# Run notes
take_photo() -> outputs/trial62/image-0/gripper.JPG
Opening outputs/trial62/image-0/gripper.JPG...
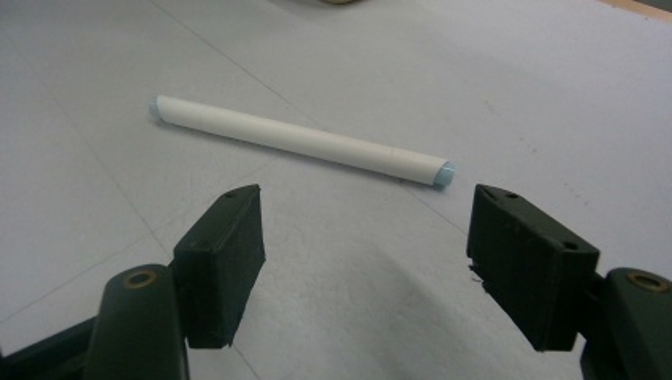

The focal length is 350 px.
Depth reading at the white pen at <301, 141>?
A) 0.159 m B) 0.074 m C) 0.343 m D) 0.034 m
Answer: A
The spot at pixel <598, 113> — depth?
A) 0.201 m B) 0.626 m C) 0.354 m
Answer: A
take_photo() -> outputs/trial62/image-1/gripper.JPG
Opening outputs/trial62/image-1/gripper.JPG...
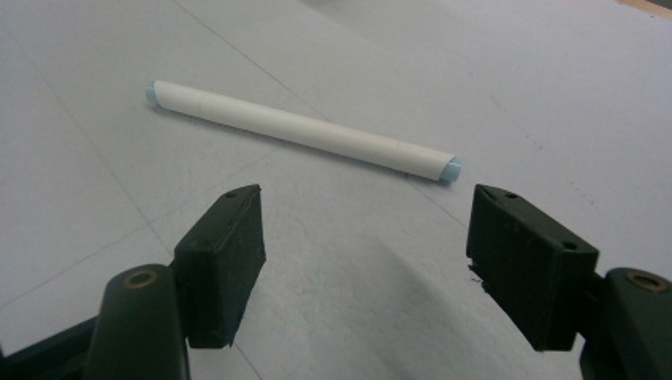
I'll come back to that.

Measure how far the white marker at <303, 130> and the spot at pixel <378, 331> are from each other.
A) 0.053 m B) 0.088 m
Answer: B
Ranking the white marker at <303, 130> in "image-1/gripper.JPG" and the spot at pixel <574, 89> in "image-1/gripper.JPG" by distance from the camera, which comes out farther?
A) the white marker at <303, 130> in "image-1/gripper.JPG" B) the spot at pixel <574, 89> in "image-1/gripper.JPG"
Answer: B
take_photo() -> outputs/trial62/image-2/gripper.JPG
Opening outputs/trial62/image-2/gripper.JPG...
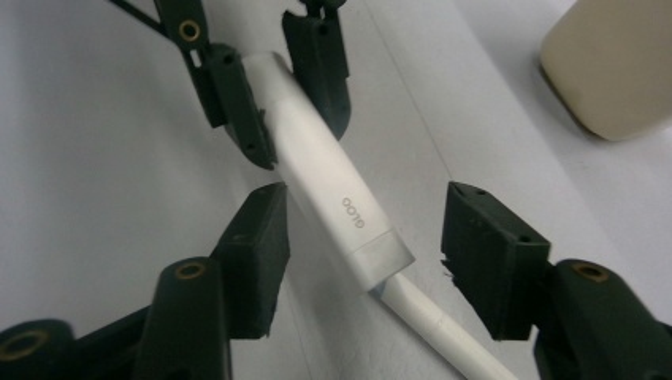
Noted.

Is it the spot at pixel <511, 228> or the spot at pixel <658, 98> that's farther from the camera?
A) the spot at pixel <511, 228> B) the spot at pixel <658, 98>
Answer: B
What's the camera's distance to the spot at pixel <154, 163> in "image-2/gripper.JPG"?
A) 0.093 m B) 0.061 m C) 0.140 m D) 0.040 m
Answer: C
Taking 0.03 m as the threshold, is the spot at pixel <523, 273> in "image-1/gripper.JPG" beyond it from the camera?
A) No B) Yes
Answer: B
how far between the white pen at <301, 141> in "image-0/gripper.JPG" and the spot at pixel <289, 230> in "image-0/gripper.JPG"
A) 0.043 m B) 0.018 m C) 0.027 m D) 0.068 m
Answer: A
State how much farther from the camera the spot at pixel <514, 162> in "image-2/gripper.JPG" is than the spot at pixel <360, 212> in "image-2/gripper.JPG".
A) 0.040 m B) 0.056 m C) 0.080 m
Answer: C
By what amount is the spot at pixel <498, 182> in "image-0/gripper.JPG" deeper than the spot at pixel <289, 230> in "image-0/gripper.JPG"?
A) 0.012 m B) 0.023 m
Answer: B
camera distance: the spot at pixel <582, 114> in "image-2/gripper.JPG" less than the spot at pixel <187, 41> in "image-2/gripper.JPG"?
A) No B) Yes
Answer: A
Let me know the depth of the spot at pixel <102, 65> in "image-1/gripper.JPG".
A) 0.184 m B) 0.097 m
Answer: A
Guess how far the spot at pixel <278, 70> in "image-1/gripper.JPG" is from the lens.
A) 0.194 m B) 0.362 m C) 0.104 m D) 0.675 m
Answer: A
